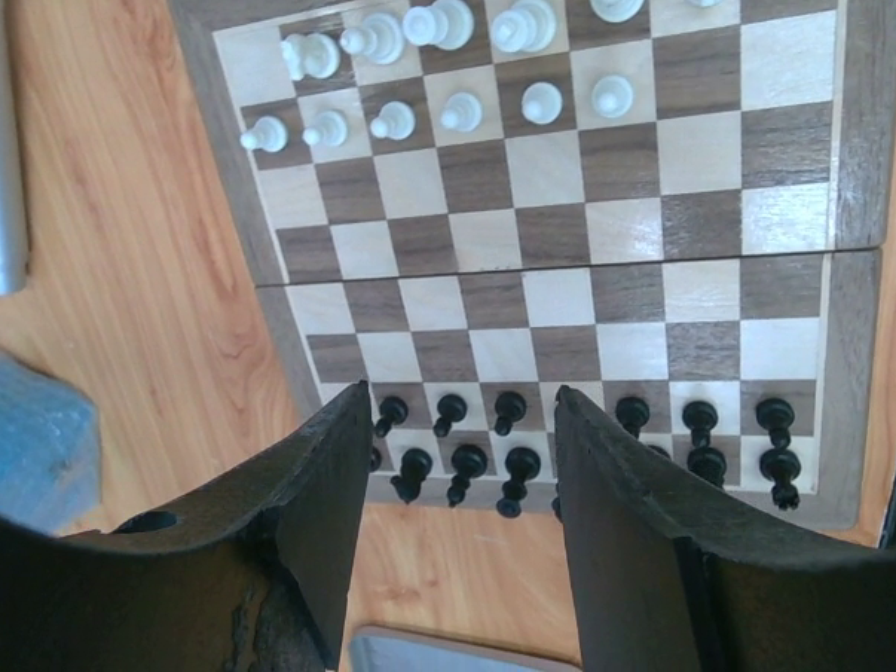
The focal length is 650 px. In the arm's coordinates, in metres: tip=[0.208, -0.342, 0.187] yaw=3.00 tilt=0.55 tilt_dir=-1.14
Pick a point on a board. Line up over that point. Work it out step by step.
Board: pixel (604, 247)
Spot straight below the gripper: (571, 226)
Offset right in the picture ≈ 0.014 m
Offset up in the picture ≈ -0.008 m
Picture right, in the arm's axes = (cos(yaw), sin(yaw)) = (cos(3.00), sin(3.00)) = (-0.990, 0.141)
Picture up, in the arm's axes = (-sin(yaw), cos(yaw)) = (-0.141, -0.990)
Move = offset right × picture right + offset up × picture up = 0.014 × (-0.990, 0.141) + (-0.008) × (-0.141, -0.990) = (-0.013, 0.010) m
Goal = tip + move = (0.208, -0.342) + (-0.013, 0.010) = (0.195, -0.332) m
Distance to move = √((-0.013)² + 0.010²) = 0.016 m
Lined up to begin with (within 0.02 m)? 0.016 < 0.02, so yes
